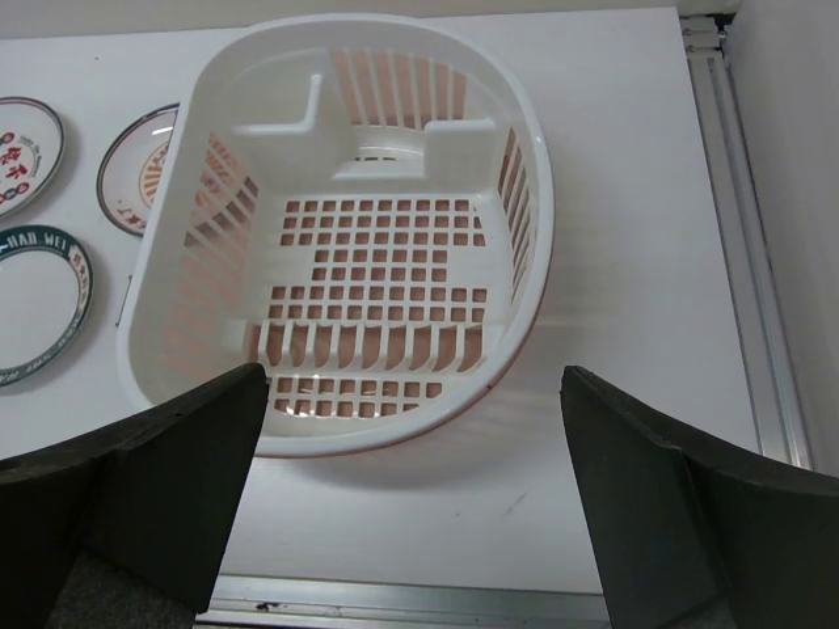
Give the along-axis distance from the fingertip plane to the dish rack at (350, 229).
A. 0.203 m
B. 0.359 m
B
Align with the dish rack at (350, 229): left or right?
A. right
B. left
B
